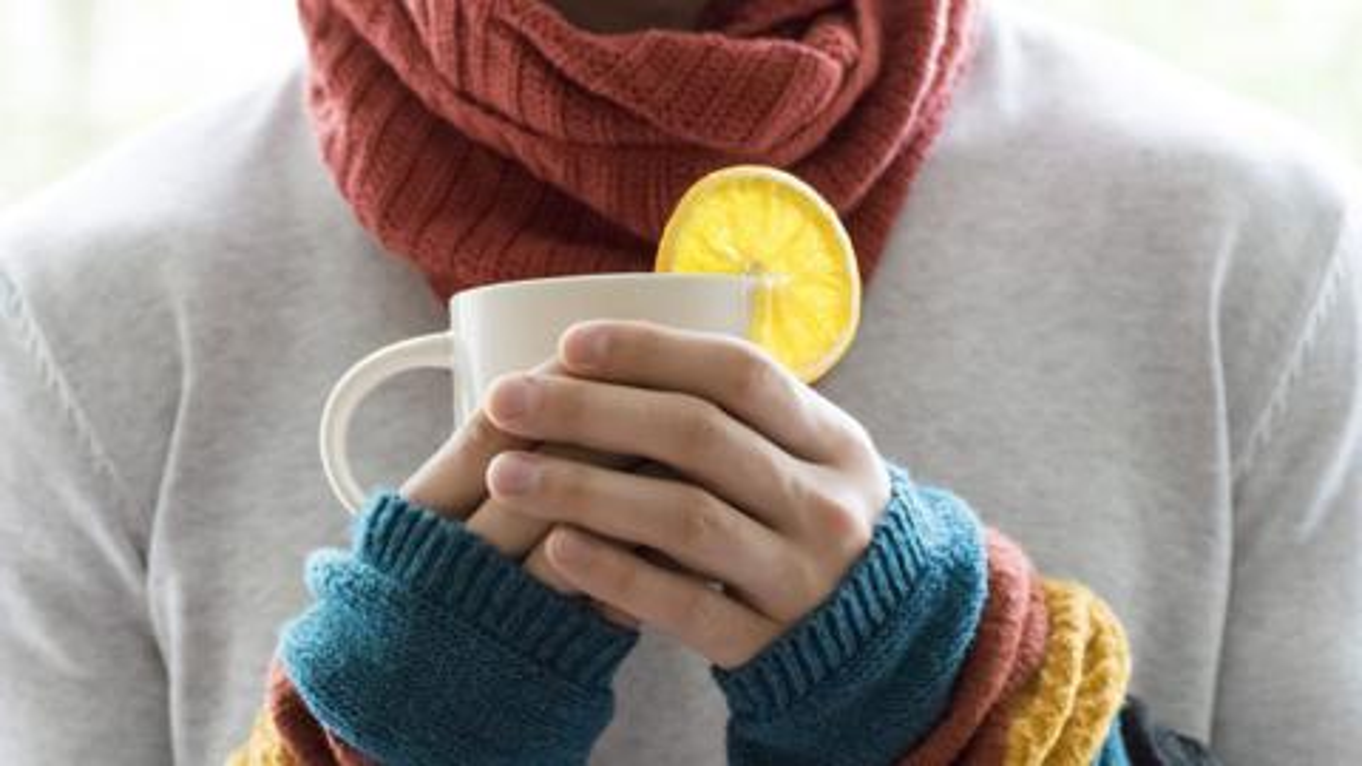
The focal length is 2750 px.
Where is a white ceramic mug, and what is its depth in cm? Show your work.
Location: (526, 341)
Opposite edges: (322, 415), (753, 279)
Apparent span = sqrt((753 - 322)^2 + (415 - 279)^2) = 452 px
Real span ≈ 11.8 cm
Distance from the camera = focal length * real span / apparent span = 2750 * 11.8 / 452 = 71.8 cm
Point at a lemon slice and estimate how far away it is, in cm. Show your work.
Location: (776, 256)
Opposite edges: (702, 180), (849, 347)
Apparent span = sqrt((849 - 702)^2 + (347 - 180)^2) = 222 px
Real span ≈ 6.1 cm
Distance from the camera = focal length * real span / apparent span = 2750 * 6.1 / 222 = 75.6 cm
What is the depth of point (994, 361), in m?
0.92
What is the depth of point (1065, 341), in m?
0.92
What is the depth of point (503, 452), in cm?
72.9
